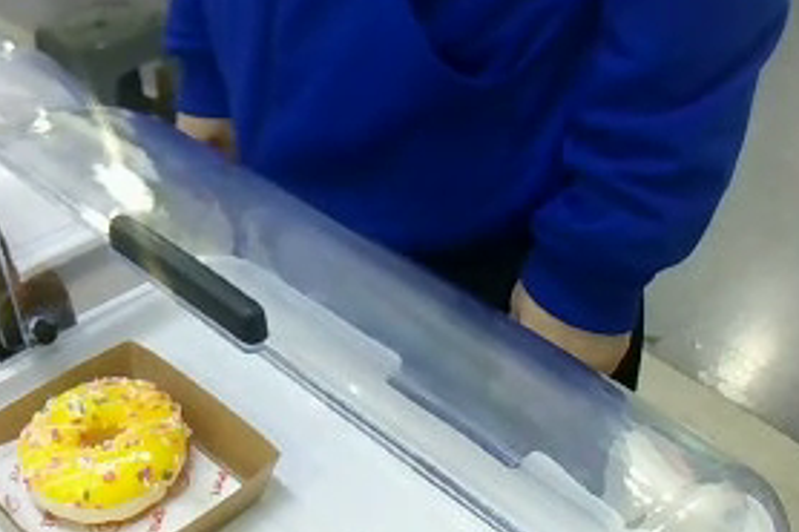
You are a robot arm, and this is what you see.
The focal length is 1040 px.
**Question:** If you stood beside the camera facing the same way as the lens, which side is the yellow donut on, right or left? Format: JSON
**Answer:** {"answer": "left"}

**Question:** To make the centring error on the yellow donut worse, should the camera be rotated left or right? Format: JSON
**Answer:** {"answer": "right"}

